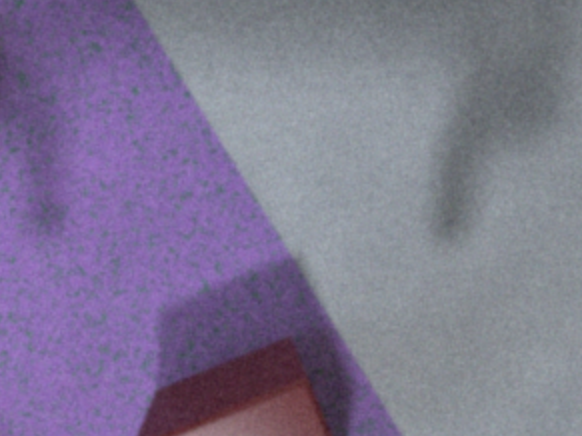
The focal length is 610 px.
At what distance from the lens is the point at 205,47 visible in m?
0.164

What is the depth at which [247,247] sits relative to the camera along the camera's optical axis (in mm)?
167

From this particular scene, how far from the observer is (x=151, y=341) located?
16.5 cm

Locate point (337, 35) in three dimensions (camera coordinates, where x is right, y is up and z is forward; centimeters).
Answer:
(1.2, 4.8, 16.8)

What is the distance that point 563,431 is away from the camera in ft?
0.584

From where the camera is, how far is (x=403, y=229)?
171mm

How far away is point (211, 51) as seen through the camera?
16.4cm

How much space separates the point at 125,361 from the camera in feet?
0.541

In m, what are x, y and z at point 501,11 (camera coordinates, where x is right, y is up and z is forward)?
(0.055, 0.055, 0.172)

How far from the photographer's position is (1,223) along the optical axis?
16.0 cm

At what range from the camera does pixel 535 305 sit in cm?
17.6

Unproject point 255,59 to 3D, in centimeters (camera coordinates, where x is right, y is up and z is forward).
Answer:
(-1.0, 4.2, 16.6)
